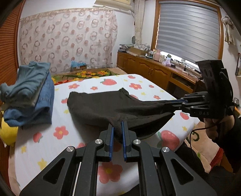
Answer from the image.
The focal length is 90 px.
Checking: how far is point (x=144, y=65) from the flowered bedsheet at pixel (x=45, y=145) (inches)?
Just about 70.0 in.

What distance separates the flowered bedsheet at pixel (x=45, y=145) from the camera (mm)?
Roughly 157 mm from the viewpoint.

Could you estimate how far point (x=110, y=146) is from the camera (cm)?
I'd say 7.3 cm.

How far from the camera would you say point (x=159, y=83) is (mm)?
1442 mm, roughly.

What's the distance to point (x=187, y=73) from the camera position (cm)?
Roughly 121.0 cm from the viewpoint.

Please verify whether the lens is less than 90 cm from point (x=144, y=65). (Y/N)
N

